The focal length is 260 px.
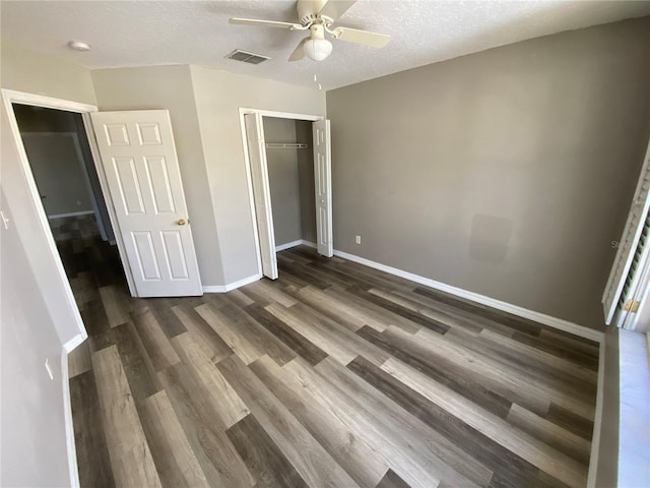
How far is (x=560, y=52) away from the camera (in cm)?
212

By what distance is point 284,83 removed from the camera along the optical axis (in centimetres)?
341

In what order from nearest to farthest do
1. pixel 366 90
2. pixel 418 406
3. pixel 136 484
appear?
1. pixel 136 484
2. pixel 418 406
3. pixel 366 90

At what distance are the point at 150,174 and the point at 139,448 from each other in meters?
2.46

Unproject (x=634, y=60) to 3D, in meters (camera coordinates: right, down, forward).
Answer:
(2.22, -1.32, 1.88)

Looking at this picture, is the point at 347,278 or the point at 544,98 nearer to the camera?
the point at 544,98

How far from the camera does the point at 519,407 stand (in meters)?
1.81

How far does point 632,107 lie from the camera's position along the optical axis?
6.32 feet

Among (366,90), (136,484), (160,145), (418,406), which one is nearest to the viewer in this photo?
(136,484)

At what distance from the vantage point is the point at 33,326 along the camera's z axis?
174 cm

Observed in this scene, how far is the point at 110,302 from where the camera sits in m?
3.14

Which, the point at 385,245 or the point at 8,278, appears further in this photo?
the point at 385,245

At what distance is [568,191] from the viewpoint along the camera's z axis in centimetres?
227

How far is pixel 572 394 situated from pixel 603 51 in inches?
101

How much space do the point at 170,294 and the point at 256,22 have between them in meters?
3.01

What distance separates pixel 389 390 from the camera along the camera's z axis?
1942mm

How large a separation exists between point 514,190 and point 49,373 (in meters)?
3.97

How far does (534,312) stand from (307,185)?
3660 millimetres

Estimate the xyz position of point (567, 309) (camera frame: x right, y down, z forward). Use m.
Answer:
(2.31, 0.62, 2.49)

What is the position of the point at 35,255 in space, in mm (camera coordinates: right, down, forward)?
(-2417, 97, 2174)

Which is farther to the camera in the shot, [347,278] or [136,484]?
[347,278]

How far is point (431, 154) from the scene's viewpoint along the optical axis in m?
3.02

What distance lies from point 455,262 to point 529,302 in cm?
79
